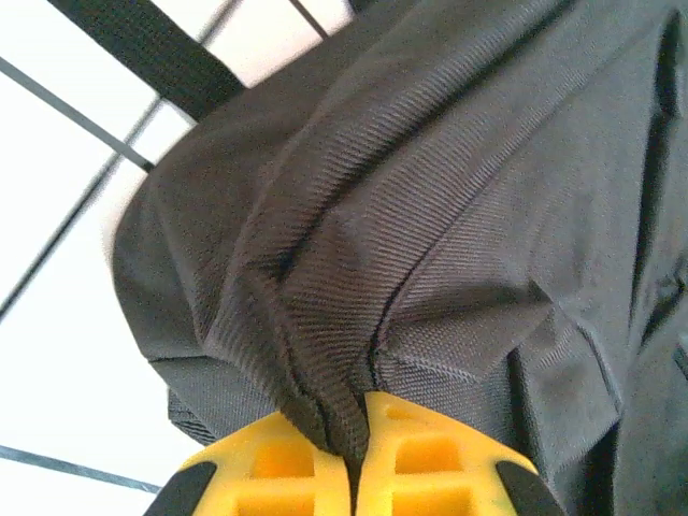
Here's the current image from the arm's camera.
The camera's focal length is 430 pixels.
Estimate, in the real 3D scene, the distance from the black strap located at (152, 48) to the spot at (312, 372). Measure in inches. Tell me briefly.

About 5.4 in apart.

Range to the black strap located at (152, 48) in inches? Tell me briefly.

Estimated at 5.9 in.

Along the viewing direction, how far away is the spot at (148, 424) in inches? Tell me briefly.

Roughly 6.1 in.

